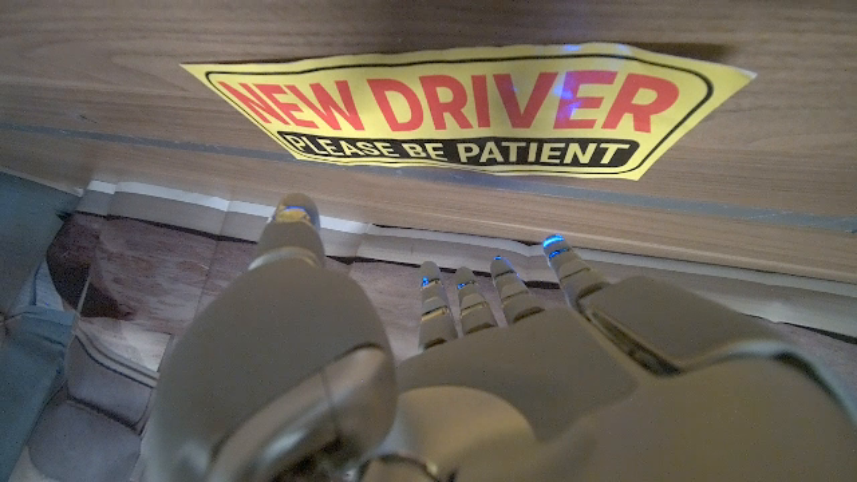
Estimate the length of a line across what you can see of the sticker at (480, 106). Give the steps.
Actual span ≈ 26.1 cm
Opposite edges: (224, 98), (706, 114)
Span in pixels = √((706 - 224)² + (114 - 98)²) = 482 px
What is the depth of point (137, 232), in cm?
46.0
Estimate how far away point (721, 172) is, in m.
0.168
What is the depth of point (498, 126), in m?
0.166
